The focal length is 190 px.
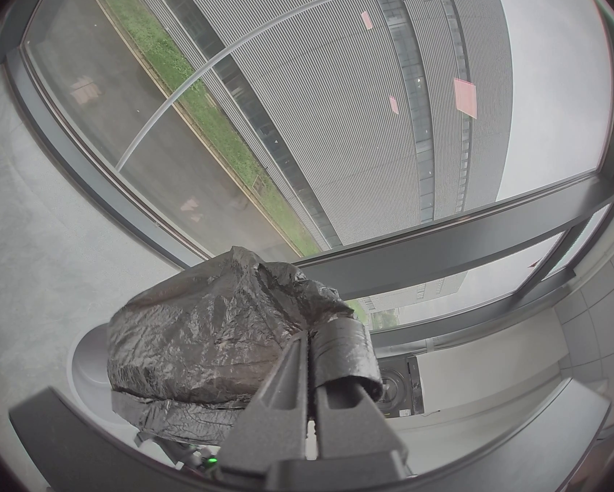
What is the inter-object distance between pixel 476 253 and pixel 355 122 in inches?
21.22

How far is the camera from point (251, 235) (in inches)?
24.58

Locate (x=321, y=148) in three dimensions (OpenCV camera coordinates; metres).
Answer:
(0.034, -0.229, 0.410)

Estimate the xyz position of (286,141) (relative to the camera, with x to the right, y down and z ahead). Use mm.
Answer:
(-48, -239, 396)

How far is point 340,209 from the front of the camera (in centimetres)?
53.9

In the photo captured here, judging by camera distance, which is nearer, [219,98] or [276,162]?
[219,98]

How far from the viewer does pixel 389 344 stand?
1768 millimetres

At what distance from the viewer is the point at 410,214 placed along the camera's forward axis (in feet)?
1.844

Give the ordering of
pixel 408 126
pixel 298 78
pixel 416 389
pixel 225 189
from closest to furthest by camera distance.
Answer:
pixel 298 78, pixel 408 126, pixel 225 189, pixel 416 389

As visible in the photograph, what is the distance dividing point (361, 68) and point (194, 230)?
66.7 centimetres

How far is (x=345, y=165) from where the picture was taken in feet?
1.456

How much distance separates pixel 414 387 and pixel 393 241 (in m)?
1.878

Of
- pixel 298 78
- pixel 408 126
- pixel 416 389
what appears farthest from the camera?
pixel 416 389

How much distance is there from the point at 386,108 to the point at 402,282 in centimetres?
47.9

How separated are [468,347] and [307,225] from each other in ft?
7.567

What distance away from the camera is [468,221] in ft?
1.729

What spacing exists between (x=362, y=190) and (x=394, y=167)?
10.7 cm

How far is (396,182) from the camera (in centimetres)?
47.9

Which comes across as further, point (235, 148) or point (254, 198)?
point (254, 198)

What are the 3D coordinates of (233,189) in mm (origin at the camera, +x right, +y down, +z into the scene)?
(-199, -152, 476)

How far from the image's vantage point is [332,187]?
1.598 ft

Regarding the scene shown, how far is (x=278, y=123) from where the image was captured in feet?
1.191

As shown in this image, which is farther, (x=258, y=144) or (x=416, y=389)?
(x=416, y=389)
